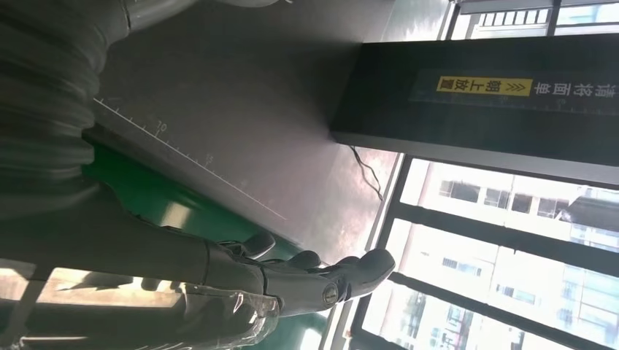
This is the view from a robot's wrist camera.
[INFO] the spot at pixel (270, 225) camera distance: 32 cm
